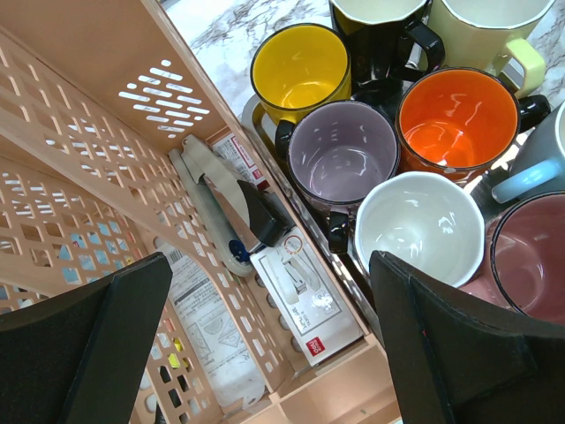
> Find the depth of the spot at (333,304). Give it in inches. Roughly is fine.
Depth: 12 inches.
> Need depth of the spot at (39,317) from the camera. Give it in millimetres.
78 millimetres or so.
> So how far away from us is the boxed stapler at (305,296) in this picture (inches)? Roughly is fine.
It's roughly 12 inches from the lens.
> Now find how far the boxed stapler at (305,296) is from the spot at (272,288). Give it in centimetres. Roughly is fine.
Around 3 centimetres.
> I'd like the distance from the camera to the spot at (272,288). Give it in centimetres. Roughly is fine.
It's roughly 31 centimetres from the lens.
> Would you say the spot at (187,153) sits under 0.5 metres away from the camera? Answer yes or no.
Yes.
